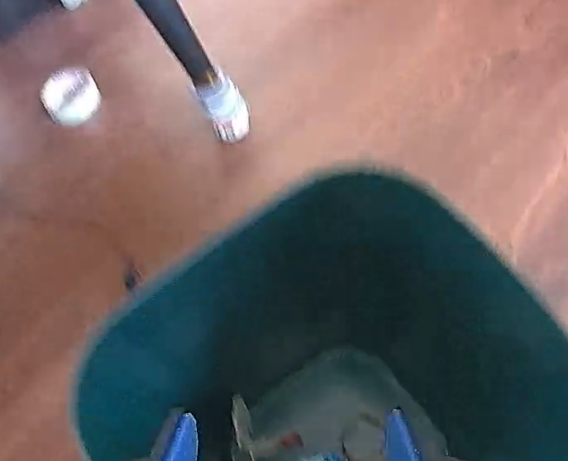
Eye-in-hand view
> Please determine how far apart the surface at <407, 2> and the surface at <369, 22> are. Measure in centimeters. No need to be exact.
9 centimeters
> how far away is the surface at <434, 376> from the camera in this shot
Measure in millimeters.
394 millimeters
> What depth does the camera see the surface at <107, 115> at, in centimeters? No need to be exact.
71 centimeters
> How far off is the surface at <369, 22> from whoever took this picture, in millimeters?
752 millimeters
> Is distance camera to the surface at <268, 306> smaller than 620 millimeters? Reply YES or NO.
YES
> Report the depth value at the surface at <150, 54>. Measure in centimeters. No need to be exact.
77 centimeters
